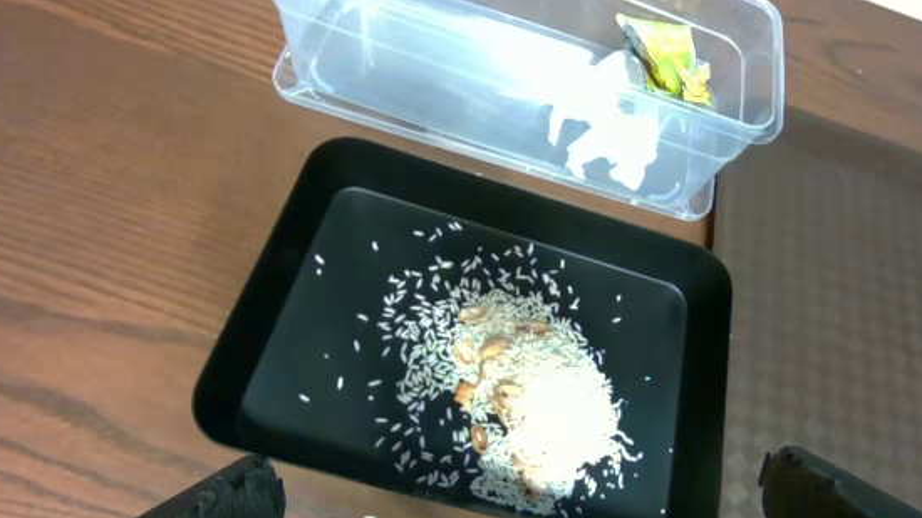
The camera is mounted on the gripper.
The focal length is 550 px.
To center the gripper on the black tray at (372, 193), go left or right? left
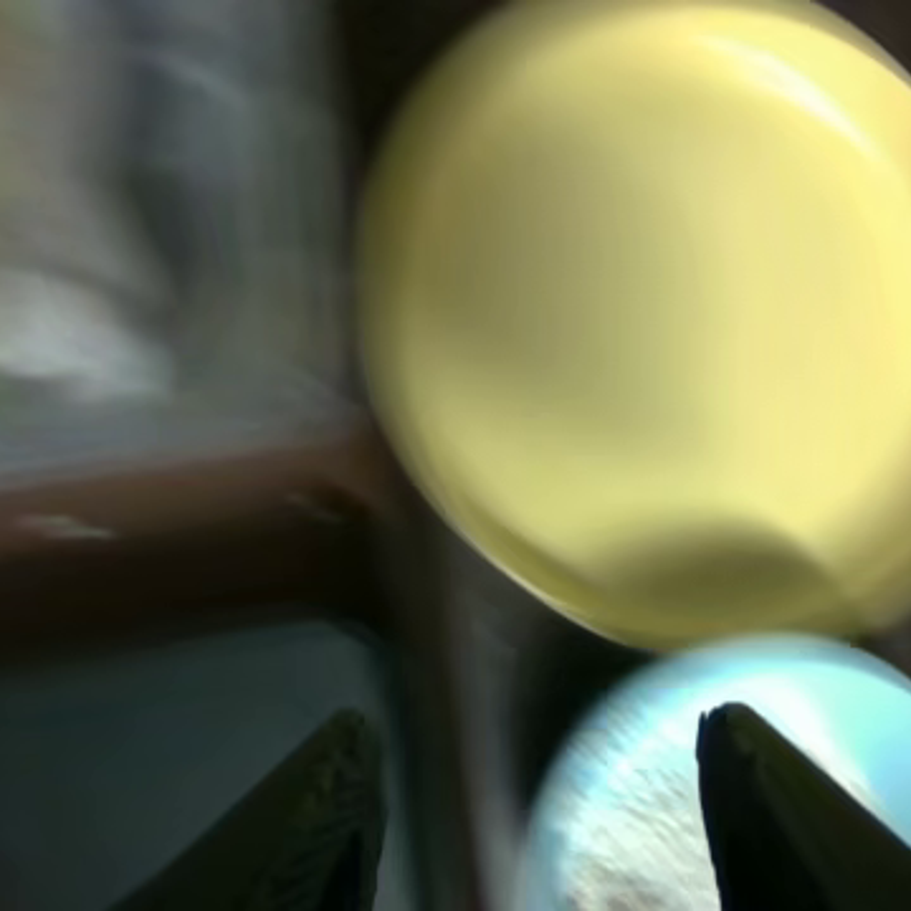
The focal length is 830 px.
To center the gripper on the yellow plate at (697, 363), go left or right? right
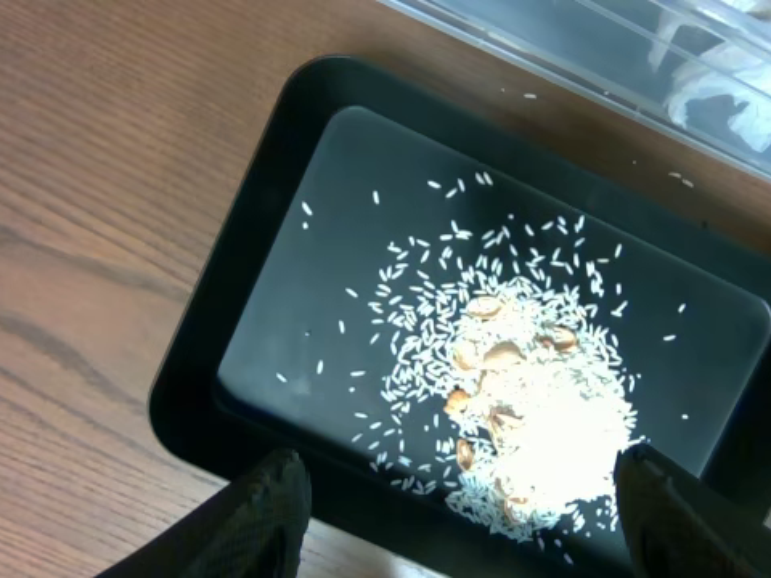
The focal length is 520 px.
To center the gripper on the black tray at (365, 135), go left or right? left
